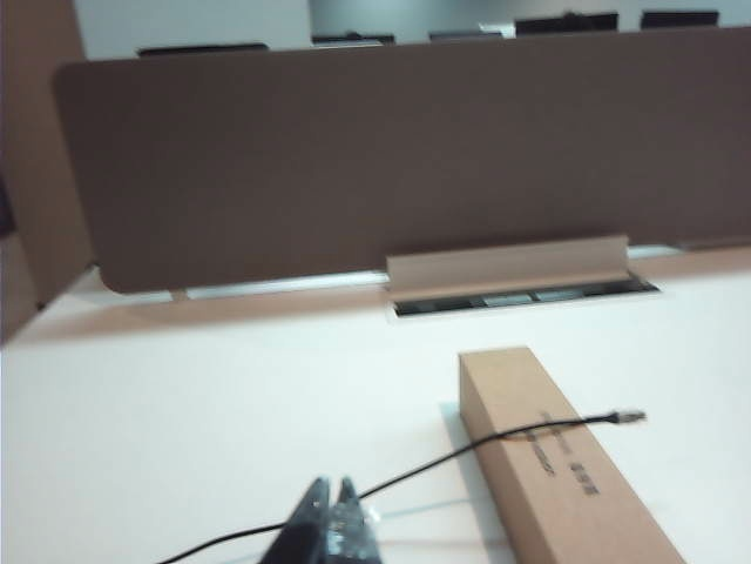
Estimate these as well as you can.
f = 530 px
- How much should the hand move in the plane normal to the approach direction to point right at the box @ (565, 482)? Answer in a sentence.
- It's 11.9 cm to the right and 18.9 cm down in the gripper's frame.
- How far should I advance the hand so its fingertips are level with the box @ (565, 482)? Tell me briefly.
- 16.7 cm ahead.
